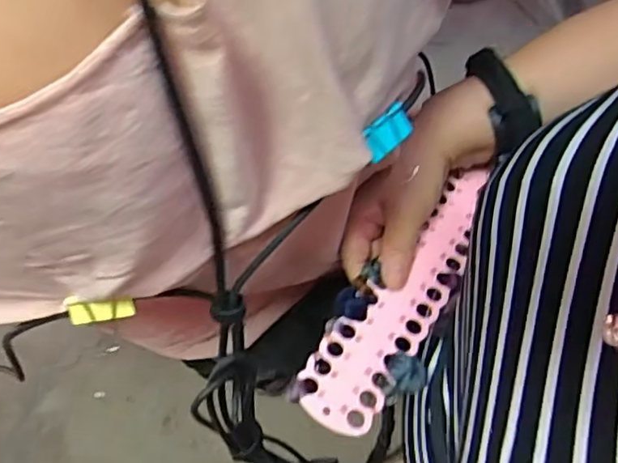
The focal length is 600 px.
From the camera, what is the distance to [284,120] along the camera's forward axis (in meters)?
0.285

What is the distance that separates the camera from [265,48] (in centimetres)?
25.0

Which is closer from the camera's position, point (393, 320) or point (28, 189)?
point (28, 189)

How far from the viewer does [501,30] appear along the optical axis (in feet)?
6.083

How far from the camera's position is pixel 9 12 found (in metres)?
0.196

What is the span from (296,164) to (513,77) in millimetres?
225

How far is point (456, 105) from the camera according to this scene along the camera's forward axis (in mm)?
447

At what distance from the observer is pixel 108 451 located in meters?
1.296

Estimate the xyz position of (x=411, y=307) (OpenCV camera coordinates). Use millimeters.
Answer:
(75, 55, 440)

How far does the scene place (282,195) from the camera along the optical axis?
0.316 metres

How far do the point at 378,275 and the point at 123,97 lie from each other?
0.267 m

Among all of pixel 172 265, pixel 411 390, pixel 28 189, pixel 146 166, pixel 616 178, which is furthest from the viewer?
pixel 411 390

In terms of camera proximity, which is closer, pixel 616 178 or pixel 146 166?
pixel 146 166

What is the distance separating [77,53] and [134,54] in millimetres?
19

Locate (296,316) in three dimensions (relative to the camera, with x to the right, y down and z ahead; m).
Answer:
(-0.012, 0.083, 0.591)

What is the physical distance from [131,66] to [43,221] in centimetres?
7.1

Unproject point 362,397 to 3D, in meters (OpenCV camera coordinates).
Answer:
(0.036, 0.112, 0.404)

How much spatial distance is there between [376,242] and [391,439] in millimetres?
179

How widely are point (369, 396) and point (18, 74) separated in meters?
0.295

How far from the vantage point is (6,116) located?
0.196m

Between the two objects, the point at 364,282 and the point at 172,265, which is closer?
the point at 172,265

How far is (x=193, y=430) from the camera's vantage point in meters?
1.339

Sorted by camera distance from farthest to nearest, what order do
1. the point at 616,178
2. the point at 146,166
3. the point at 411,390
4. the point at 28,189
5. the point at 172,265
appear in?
the point at 411,390
the point at 172,265
the point at 616,178
the point at 146,166
the point at 28,189
